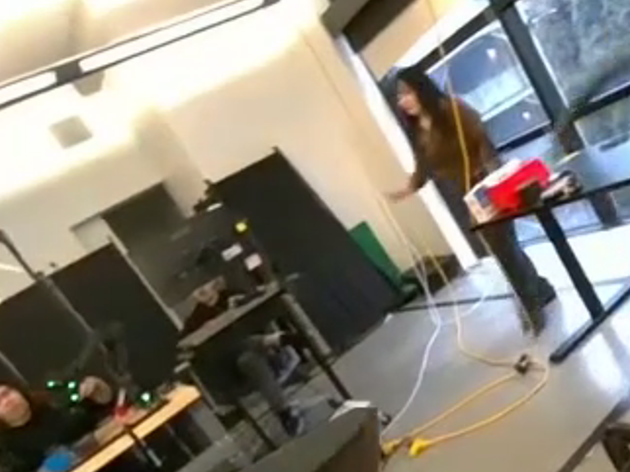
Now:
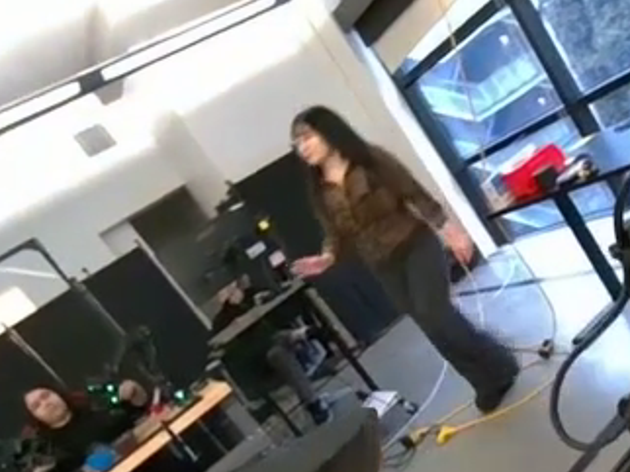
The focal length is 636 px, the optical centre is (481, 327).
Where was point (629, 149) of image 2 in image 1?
[613, 168]
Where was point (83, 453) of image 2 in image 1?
[40, 455]
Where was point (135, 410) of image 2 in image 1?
[98, 409]
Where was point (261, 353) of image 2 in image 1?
[232, 357]
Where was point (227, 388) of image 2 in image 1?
[196, 392]
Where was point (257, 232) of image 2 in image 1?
[234, 233]
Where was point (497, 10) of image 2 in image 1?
[487, 23]
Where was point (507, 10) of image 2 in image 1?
[496, 24]
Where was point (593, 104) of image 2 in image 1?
[579, 122]
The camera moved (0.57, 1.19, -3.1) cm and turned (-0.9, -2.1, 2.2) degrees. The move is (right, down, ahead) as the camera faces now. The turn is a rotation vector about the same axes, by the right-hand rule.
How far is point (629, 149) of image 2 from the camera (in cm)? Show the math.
Same point in image 1: (613, 168)
Lens distortion: small
With the camera's turn undone = (613, 168) rotated by (0.9, 2.1, -2.2) degrees = (632, 151)
Shift in x = 632 - 629 = 3 px, too small to triangulate
Depth ~ 234.6 cm
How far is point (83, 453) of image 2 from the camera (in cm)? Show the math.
Same point in image 1: (40, 455)
Lens distortion: small
With the camera's turn undone = (40, 455) rotated by (0.9, 2.1, -2.2) degrees = (80, 458)
Shift in y = 458 - 453 = 5 px, too small to triangulate
Depth ~ 293.4 cm
